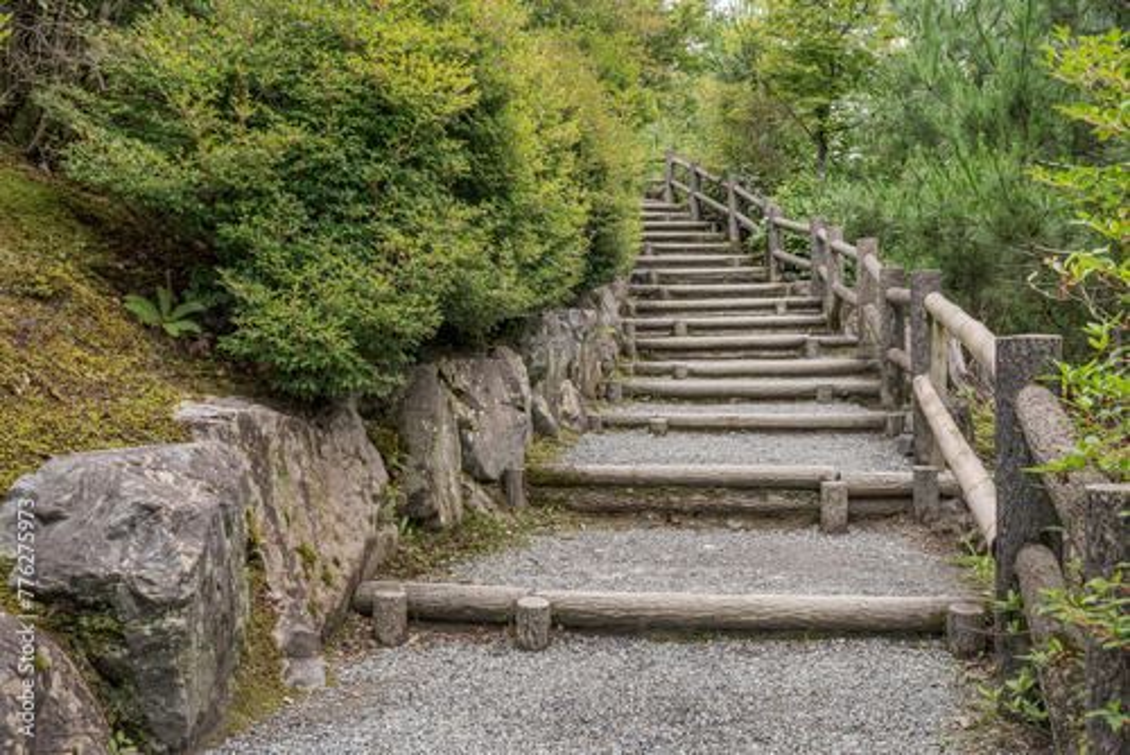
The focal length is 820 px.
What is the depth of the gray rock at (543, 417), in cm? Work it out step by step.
Endpoints: (531, 393), (557, 441)
Physical size ≈ 41.0 cm
Size in the image = √((557 − 531)² + (441 − 393)²) = 55 px
Depth = focal length × physical size / size in the image = 820 × 41.0 / 55 = 611.3 cm
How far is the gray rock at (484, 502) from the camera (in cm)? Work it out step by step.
Endpoints: (464, 478), (499, 518)
Physical size ≈ 30.8 cm
Size in the image = √((499 − 464)² + (518 − 478)²) = 53 px
Depth = focal length × physical size / size in the image = 820 × 30.8 / 53 = 476.5 cm
